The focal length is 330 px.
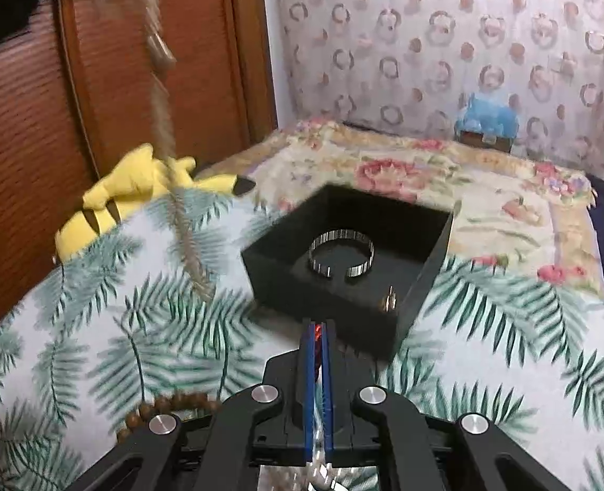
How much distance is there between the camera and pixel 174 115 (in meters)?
1.046

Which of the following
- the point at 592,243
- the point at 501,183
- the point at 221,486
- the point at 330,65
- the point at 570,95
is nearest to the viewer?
the point at 221,486

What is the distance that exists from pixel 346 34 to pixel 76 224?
6.223 ft

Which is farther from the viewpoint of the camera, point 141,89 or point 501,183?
point 501,183

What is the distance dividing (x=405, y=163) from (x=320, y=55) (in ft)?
4.225

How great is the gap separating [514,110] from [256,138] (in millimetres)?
1468

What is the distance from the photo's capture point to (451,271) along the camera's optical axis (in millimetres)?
276

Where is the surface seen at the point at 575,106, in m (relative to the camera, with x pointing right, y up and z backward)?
(1.526, 0.797, -1.221)

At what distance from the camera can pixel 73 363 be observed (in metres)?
0.234

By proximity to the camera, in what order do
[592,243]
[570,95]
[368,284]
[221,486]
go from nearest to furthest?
[221,486] < [368,284] < [592,243] < [570,95]

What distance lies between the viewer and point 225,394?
20.8 centimetres

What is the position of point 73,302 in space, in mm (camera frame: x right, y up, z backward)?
(-260, -63, -300)

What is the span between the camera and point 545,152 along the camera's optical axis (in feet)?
4.838

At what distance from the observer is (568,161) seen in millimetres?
1394

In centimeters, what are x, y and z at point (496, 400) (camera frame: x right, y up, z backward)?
(13.0, -10.5, -17.3)

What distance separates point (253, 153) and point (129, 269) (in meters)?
0.966

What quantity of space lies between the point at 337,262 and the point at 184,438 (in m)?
0.246

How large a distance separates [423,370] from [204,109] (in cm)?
123.0

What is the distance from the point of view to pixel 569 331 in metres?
0.198

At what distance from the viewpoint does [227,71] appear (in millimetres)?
1190

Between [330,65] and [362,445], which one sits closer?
[362,445]

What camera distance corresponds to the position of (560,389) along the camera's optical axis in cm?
16.2

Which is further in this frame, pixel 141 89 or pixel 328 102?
pixel 328 102
